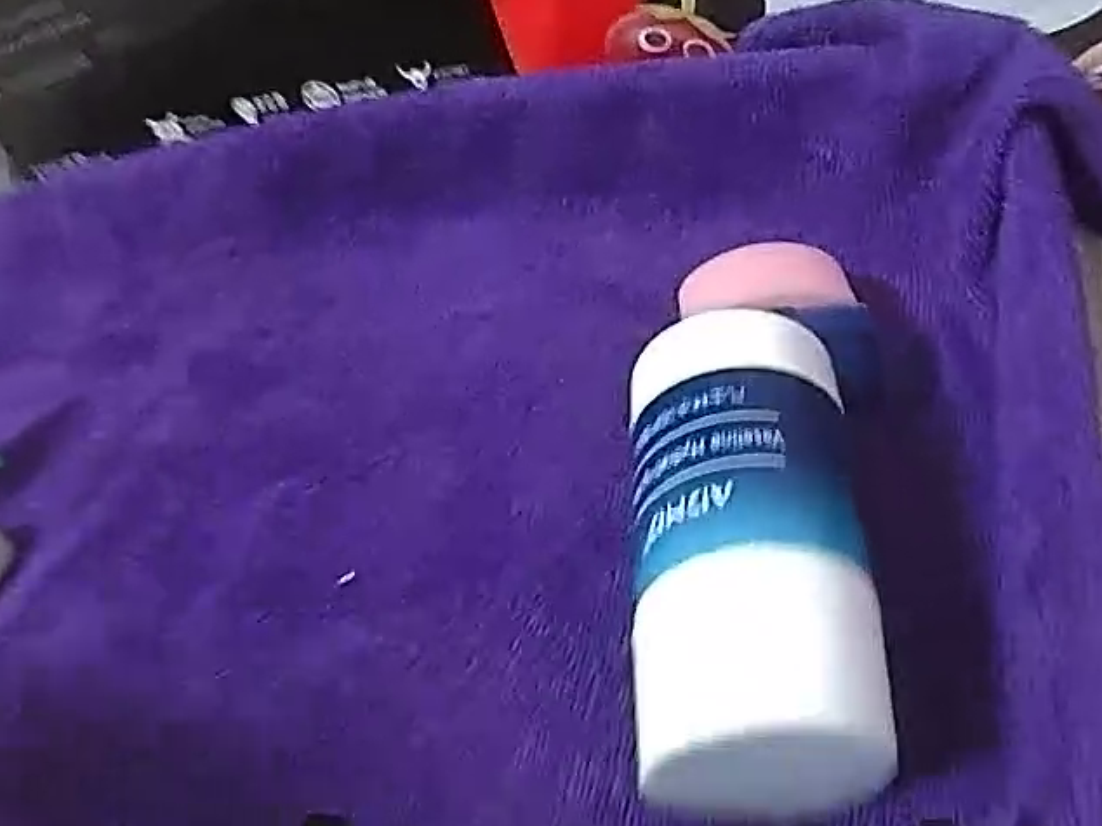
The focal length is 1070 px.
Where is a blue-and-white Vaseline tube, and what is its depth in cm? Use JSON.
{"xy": [763, 706], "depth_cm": 13.3}
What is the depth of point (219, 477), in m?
0.23
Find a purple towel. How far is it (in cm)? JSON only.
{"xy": [301, 385], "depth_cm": 24.0}
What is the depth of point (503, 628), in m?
0.19
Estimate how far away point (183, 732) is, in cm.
19.4
